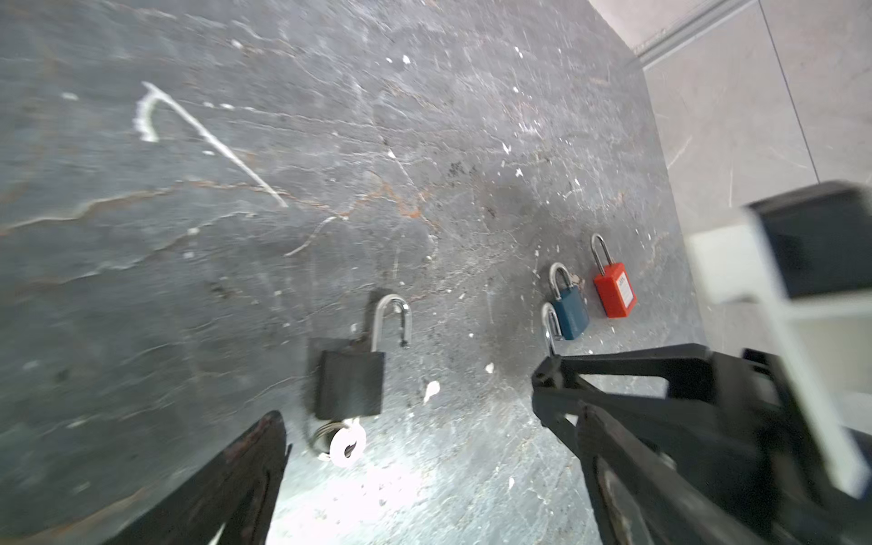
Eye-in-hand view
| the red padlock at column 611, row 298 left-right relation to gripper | right |
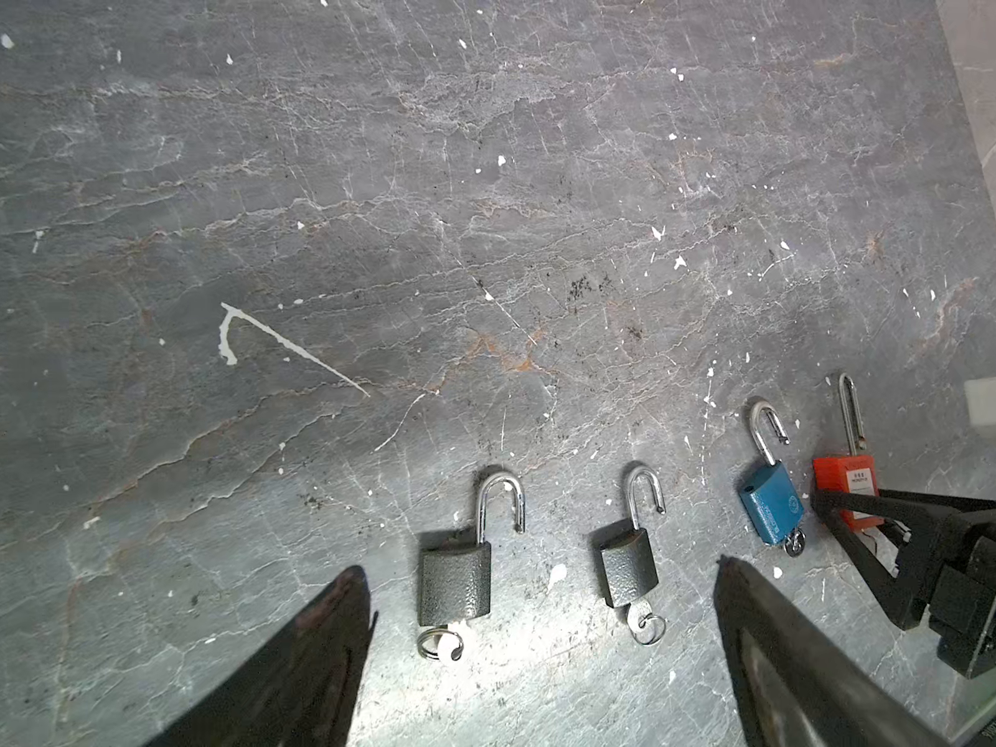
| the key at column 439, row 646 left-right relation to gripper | left |
